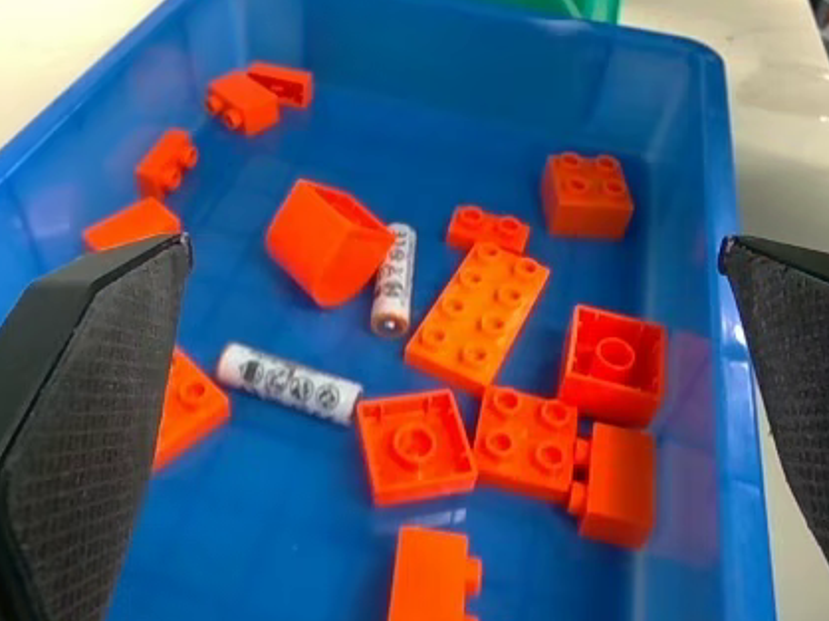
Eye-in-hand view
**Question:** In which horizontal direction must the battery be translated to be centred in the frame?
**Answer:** right

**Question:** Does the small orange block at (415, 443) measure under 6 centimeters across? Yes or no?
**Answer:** yes

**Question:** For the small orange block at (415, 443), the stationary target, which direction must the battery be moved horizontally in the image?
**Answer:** right

